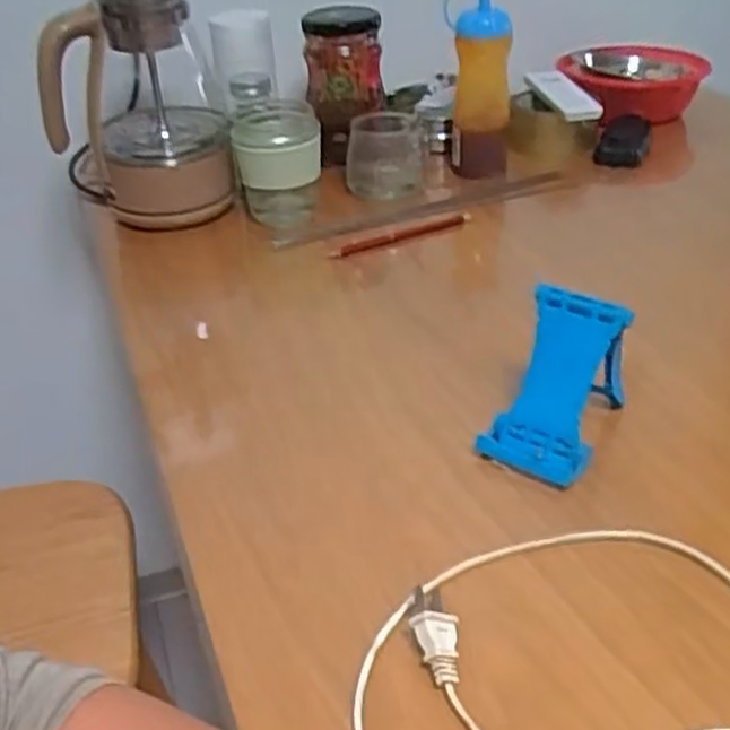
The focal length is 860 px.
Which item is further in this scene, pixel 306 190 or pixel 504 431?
pixel 306 190

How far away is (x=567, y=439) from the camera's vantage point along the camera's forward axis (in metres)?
0.54

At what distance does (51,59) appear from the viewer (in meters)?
0.81

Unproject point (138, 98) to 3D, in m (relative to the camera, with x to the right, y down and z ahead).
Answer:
(-0.227, -0.266, 0.880)

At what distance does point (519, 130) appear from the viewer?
95.2 centimetres

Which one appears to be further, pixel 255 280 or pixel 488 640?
pixel 255 280

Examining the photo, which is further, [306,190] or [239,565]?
[306,190]

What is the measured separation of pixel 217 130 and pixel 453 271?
0.912 ft

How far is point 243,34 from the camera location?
35.10 inches

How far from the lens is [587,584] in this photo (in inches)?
18.22

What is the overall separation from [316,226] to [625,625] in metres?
0.55

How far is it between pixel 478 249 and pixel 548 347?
0.31 meters

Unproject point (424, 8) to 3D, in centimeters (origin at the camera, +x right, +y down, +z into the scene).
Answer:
(6.4, -38.3, 95.0)

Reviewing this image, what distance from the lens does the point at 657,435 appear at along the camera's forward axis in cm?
58.2

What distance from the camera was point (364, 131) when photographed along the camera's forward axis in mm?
885

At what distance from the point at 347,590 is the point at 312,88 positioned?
669 millimetres

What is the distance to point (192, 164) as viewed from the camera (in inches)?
33.68

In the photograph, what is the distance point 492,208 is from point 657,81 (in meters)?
0.34

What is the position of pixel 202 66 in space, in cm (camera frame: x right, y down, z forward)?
(-15.4, -28.3, 83.4)

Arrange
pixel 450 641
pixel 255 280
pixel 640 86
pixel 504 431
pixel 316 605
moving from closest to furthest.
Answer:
pixel 450 641 → pixel 316 605 → pixel 504 431 → pixel 255 280 → pixel 640 86

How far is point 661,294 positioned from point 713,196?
270 mm

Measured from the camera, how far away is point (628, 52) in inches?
43.80

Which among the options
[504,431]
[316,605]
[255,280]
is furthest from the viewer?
[255,280]
